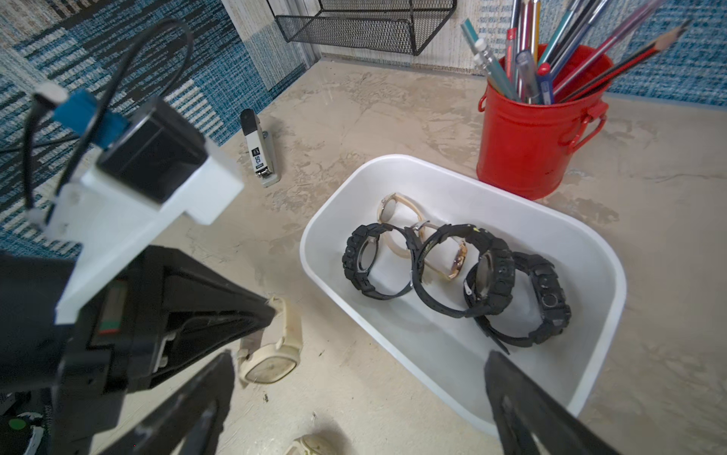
If objects are stored in an array ordered by image column, with index 0 at the left, which gets index 0: the cream watch located at <266, 364> or the red cup located at <531, 135>? Answer: The cream watch
The arm nudges the red cup located at <531, 135> directly toward the cream watch located at <266, 364>. In which image direction does the red cup located at <531, 135> move, left or right? Answer: Left
In a top-bottom mirrored copy of this photo, which side shows the black round-dial watch located at <534, 264>, right or left? Answer: Right
Cutting the print down the middle and keeping only the left piece, would you still have most of the black round-dial watch located at <534, 264>? Answer: No
